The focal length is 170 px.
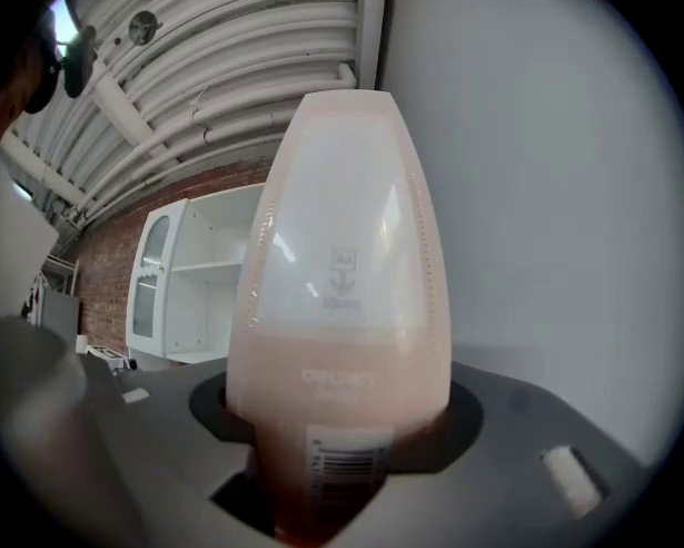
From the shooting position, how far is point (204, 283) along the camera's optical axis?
64.1 cm

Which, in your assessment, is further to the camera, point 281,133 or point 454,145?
point 281,133

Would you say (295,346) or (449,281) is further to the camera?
(449,281)

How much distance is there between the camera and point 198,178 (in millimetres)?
963

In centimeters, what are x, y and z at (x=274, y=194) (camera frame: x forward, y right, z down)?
(8.1, -3.6, -4.2)

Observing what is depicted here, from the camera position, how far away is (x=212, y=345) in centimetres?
62.2

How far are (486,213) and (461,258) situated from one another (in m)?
0.161

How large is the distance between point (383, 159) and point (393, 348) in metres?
0.101

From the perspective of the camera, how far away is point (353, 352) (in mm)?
63

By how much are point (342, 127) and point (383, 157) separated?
4.0 centimetres

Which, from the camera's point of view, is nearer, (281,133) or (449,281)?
(449,281)

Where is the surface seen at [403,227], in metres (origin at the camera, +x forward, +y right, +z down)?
(0.076, 0.029, -0.022)

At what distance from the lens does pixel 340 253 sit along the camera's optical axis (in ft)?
0.240

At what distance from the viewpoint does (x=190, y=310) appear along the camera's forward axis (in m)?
0.551

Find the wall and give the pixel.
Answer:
(559, 208)

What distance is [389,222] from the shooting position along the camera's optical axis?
0.252ft

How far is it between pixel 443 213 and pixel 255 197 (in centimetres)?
72.9

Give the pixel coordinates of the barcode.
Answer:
(343, 459)

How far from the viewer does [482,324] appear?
37.9cm
